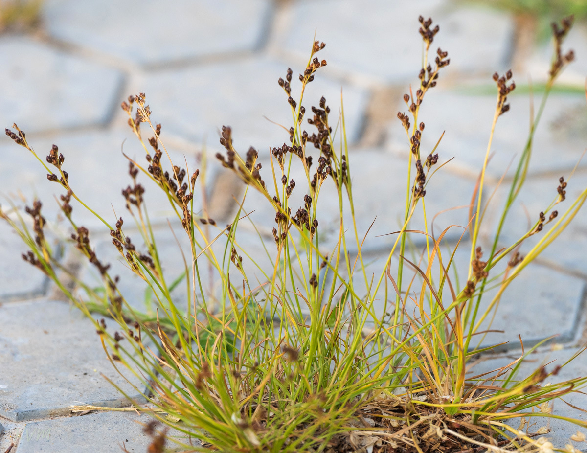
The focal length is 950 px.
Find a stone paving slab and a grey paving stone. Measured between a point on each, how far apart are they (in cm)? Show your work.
Stone paving slab: pixel (241, 102), depth ≈ 96.0 cm
Grey paving stone: pixel (372, 200), depth ≈ 84.2 cm
Gap in the image plane ≈ 15.9 cm
Depth gap = 96.0 - 84.2 = 11.8 cm
Distance = sqrt(gap in the image plane^2 + depth gap^2) = sqrt(15.9^2 + 11.8^2) = 19.8 cm
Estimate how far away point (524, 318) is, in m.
0.724
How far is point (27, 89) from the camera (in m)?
0.954
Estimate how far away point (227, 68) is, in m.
1.010
